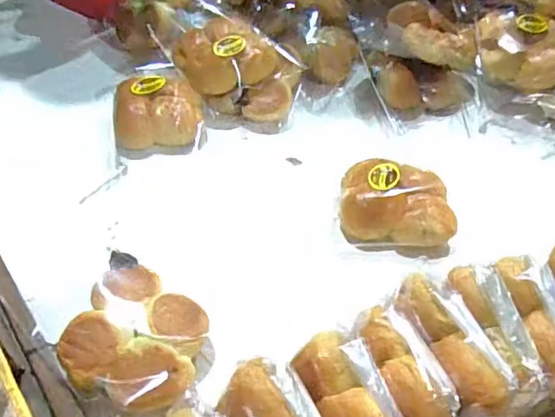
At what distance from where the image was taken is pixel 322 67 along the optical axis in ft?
2.281

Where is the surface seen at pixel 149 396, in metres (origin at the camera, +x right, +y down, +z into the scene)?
(-0.095, 0.141, 0.401)

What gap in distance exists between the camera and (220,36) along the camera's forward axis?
63.4 centimetres

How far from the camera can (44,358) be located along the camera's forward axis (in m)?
0.435

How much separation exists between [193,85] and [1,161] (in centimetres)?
23.5

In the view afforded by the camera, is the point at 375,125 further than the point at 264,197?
Yes

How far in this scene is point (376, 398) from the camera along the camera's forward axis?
324 mm

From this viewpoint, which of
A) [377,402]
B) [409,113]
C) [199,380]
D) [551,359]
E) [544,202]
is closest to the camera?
[377,402]

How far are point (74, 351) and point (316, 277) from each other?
0.744 ft

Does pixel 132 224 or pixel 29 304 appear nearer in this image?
pixel 29 304

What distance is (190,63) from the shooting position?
0.611 metres

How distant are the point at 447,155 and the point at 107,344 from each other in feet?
1.414

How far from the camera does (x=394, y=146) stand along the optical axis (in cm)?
62.6

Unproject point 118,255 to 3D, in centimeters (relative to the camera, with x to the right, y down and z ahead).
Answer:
(-14.0, 4.1, 47.1)

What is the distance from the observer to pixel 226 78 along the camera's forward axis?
0.612 m

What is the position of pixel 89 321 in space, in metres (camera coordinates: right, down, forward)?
(-0.150, 0.090, 0.426)

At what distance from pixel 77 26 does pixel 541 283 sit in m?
0.716

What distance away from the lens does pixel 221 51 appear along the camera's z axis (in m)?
0.607

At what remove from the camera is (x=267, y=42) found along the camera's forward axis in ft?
2.080

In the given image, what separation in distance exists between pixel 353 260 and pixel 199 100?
256 millimetres

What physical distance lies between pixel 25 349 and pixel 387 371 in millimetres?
292

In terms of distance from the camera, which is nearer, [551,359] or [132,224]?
[551,359]

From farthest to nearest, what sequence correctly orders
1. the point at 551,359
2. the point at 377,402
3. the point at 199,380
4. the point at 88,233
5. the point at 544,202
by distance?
the point at 544,202
the point at 88,233
the point at 199,380
the point at 551,359
the point at 377,402
